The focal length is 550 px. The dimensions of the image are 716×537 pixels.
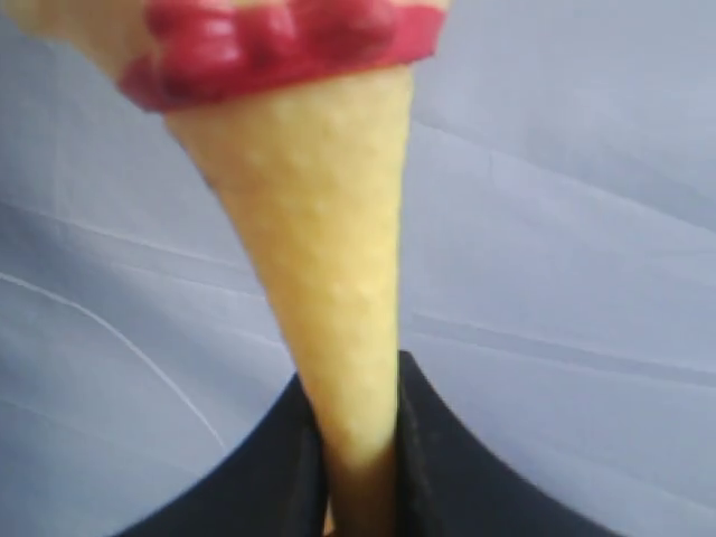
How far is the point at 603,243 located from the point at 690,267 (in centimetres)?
7.1

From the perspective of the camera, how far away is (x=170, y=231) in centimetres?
56.1

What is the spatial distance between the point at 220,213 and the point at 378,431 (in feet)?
1.556

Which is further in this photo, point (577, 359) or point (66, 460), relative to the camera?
point (66, 460)

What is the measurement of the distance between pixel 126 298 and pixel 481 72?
43.7 centimetres

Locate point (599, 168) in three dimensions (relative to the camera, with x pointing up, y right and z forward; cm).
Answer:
(6.1, 19.2, 44.1)

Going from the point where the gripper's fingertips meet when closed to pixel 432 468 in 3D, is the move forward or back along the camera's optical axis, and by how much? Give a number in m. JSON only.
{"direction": "back", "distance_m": 0.047}

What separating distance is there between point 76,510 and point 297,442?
0.875 m

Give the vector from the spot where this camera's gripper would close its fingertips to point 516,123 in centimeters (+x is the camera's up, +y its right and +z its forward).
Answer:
(12.8, 12.7, 32.0)

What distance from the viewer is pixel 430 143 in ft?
1.512

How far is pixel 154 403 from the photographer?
0.665 metres

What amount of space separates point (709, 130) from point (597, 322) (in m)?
0.181

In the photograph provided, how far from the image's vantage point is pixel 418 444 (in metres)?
0.079

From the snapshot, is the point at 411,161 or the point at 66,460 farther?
the point at 66,460

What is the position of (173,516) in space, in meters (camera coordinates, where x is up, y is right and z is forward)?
(-0.031, -0.021, 0.063)

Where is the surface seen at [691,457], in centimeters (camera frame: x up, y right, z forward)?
(-20.2, 31.9, 52.9)

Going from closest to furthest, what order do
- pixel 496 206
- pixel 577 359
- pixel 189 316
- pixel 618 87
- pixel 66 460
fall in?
pixel 618 87, pixel 496 206, pixel 577 359, pixel 189 316, pixel 66 460

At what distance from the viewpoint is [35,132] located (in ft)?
1.782

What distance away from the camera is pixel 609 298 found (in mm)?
482

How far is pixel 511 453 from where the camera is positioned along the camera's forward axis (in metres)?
0.571

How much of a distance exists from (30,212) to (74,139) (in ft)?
0.351

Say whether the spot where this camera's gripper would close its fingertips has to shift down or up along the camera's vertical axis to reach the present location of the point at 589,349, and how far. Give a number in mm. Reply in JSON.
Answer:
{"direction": "down", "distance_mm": 64}

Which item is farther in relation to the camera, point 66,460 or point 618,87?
point 66,460

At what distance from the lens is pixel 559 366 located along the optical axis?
0.520m

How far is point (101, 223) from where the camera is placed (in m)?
0.574

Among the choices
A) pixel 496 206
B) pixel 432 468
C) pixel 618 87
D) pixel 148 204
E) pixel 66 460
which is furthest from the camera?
pixel 66 460

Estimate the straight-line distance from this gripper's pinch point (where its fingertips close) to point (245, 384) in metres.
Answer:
0.532
